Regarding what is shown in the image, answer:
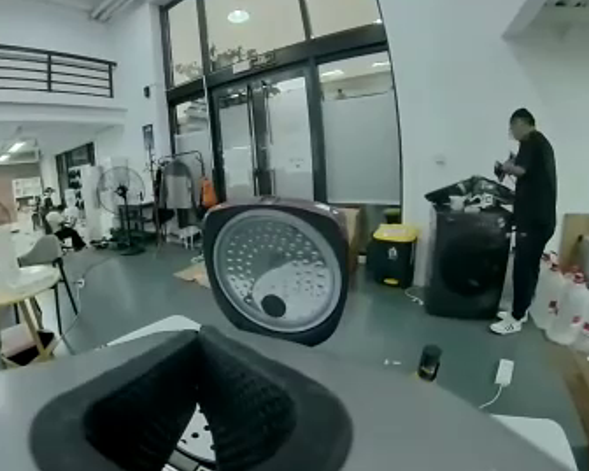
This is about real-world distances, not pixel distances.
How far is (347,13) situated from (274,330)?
3522mm

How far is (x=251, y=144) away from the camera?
11.437ft

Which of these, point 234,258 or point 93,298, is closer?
point 234,258

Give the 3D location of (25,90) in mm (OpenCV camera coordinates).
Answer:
(-3639, -2027, 2071)

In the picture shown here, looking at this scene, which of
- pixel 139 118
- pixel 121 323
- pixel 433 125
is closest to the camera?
pixel 121 323

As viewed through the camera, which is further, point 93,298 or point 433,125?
point 433,125

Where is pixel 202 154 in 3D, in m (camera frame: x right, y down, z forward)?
(-1.273, -1.154, 3.508)

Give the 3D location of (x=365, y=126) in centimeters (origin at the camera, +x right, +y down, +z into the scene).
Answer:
(86.2, -120.5, 300.3)

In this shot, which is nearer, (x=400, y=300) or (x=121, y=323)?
(x=121, y=323)

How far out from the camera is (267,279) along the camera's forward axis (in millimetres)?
485

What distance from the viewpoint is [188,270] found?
119.15 inches

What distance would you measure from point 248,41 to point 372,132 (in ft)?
6.82

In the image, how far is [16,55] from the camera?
181.3cm

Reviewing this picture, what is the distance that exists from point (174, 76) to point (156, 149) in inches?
53.21

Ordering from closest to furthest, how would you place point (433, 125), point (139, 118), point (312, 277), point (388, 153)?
point (312, 277) < point (433, 125) < point (388, 153) < point (139, 118)

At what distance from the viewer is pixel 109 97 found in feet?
11.54

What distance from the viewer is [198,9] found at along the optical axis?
308.9 cm

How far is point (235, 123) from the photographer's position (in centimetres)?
348.3

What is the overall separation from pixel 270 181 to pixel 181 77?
7.671 feet

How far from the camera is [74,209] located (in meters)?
3.85

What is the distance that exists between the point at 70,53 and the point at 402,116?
494.6 centimetres

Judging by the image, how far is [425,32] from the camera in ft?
7.46

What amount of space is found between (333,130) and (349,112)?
276 mm
